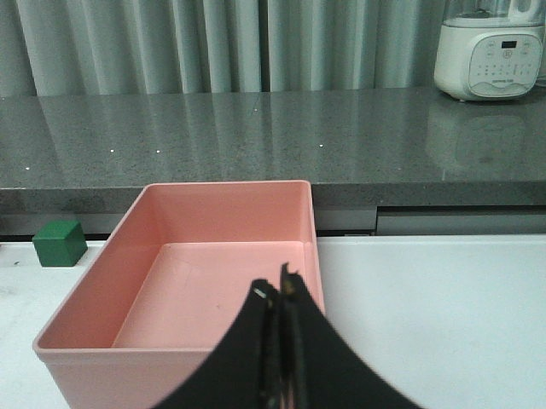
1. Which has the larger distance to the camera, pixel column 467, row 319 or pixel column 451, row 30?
Pixel column 451, row 30
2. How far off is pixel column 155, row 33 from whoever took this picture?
1165 millimetres
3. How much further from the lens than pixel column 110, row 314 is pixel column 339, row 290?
75 millimetres
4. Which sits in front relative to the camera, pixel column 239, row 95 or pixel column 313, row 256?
Pixel column 313, row 256
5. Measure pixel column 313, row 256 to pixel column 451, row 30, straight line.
773 millimetres
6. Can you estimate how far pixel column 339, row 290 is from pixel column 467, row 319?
150 millimetres
